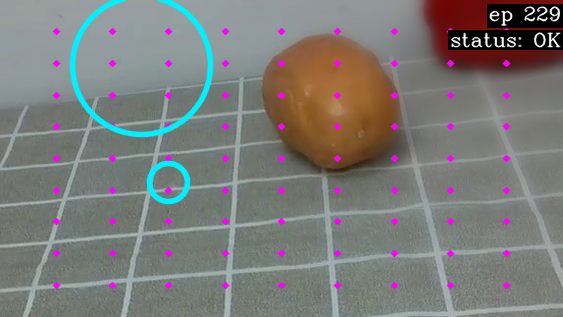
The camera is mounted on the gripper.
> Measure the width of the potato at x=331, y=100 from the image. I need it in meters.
0.06 m
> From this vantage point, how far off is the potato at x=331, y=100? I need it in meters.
0.44 m
